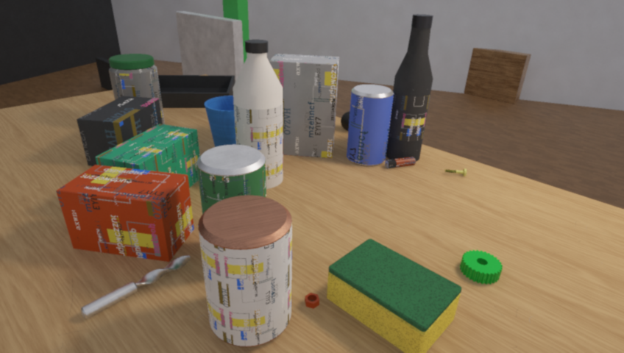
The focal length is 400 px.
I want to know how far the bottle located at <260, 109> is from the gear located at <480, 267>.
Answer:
32.5 cm
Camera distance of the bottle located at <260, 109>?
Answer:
52.7 cm
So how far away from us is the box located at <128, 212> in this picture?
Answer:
41.0 cm
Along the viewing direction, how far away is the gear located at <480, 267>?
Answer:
42.0 cm
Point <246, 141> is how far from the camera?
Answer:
55.0 cm
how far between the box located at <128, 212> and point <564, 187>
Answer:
223.8 cm
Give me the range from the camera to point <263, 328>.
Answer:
32.9 cm
